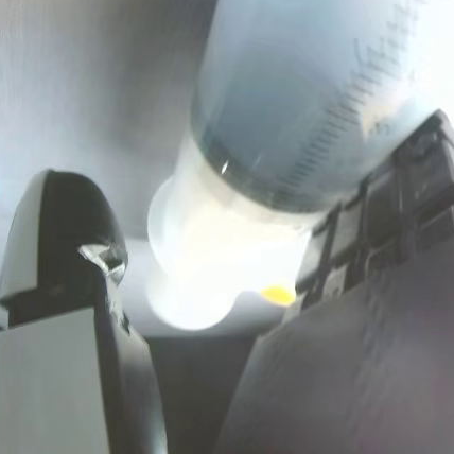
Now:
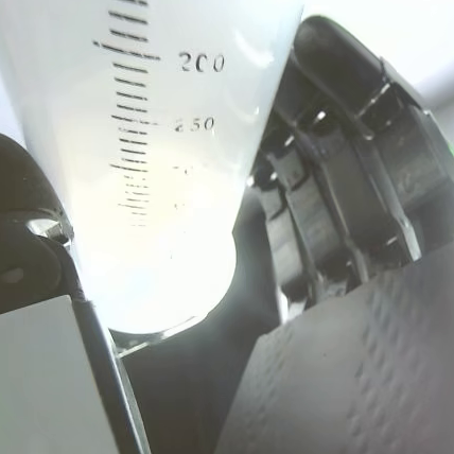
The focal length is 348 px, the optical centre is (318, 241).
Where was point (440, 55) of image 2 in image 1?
out of view
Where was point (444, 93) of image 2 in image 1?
out of view
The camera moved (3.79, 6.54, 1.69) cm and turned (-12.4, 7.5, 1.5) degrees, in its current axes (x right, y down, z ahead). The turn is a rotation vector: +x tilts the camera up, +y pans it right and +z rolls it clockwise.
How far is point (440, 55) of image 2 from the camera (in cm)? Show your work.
Match in image 1: out of view, so can't triangulate
Depth ≈ 33.2 cm
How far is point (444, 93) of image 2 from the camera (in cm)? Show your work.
Match in image 1: out of view, so can't triangulate
Depth ≈ 38.7 cm
